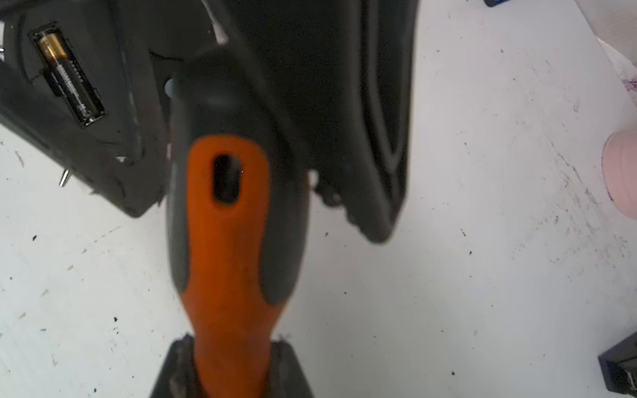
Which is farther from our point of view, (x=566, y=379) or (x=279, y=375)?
(x=566, y=379)

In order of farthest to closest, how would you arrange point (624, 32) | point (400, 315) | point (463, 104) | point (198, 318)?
point (624, 32)
point (463, 104)
point (400, 315)
point (198, 318)

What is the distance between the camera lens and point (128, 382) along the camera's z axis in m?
0.245

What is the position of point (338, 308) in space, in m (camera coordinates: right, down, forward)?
(0.010, 0.075, 0.331)

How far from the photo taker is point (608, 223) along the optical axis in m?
0.521

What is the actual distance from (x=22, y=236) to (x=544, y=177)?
0.477 m

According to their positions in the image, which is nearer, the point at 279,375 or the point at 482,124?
the point at 279,375

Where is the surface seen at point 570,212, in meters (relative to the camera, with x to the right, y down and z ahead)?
(0.247, 0.006, 0.490)

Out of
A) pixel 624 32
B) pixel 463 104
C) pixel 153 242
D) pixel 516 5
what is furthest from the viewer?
pixel 624 32

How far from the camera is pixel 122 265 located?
245 millimetres

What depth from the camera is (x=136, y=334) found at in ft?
0.815

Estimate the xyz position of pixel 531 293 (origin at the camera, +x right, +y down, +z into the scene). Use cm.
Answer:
(18.6, 7.6, 44.5)

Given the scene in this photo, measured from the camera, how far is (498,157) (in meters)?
0.442

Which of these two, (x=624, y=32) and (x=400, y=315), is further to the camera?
(x=624, y=32)

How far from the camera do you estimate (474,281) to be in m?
0.409

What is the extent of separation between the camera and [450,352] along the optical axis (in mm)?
387

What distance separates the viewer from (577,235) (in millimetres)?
492

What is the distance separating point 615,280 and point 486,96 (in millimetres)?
229

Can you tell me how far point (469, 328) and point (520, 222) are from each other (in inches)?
4.54

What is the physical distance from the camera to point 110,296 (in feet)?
0.788

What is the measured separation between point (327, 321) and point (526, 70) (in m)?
0.339

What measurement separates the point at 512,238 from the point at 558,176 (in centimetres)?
9.8

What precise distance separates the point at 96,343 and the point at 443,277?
0.929 ft
